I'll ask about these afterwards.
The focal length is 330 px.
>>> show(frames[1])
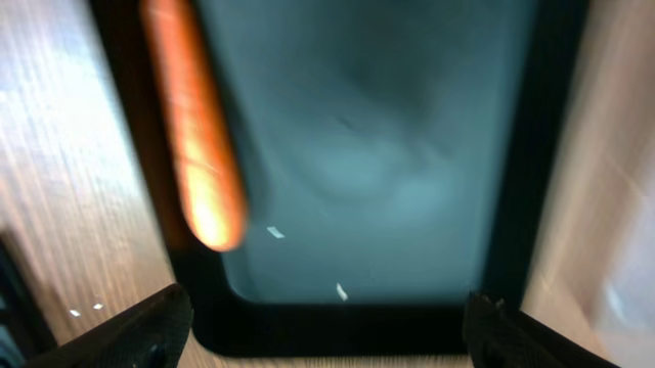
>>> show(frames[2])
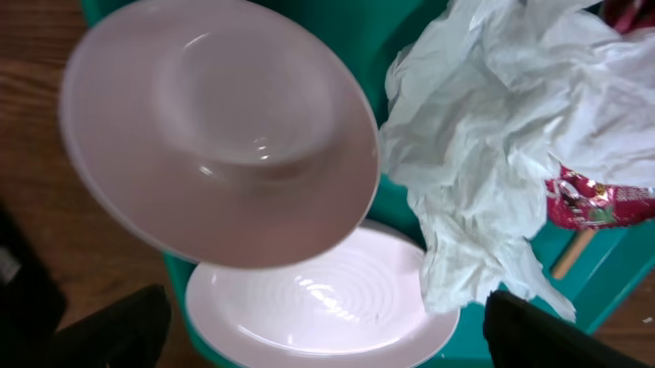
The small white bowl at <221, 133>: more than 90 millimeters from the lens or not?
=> yes
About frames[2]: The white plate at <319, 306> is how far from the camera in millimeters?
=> ~260 millimeters
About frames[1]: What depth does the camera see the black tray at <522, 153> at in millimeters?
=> ~174 millimeters
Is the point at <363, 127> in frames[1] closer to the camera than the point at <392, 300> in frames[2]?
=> yes
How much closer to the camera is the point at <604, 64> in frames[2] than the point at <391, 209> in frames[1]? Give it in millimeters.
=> 76 millimeters
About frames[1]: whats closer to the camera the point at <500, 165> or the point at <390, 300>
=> the point at <500, 165>
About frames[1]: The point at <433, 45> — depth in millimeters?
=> ~153 millimeters
